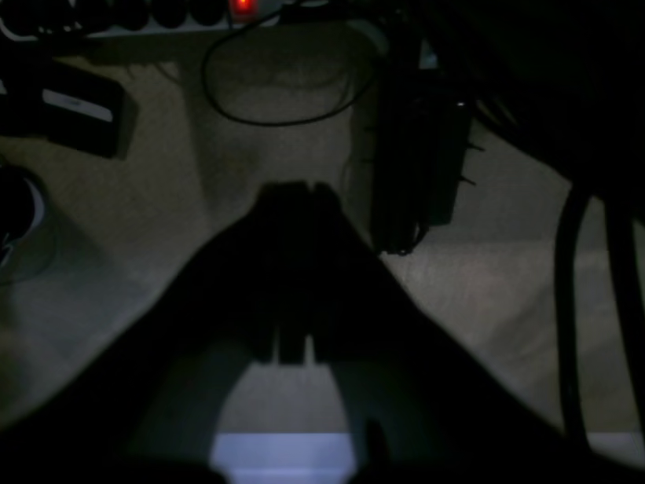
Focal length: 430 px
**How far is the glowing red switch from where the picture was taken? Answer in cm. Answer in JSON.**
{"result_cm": 43.1}

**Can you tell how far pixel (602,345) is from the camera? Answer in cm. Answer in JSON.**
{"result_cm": 105.6}

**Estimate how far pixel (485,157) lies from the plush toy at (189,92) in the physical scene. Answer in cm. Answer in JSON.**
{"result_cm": null}

